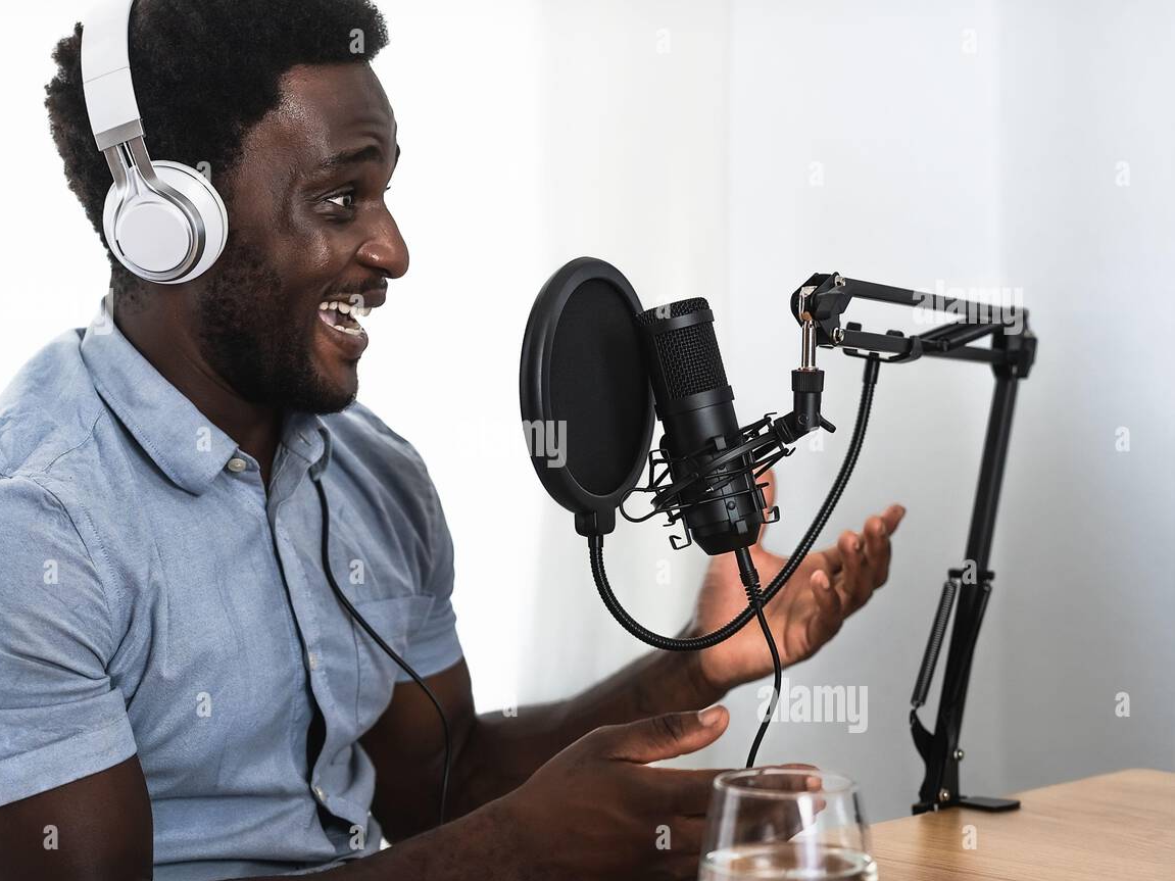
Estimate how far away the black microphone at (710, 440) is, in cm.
78.1
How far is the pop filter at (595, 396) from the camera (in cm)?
77.2
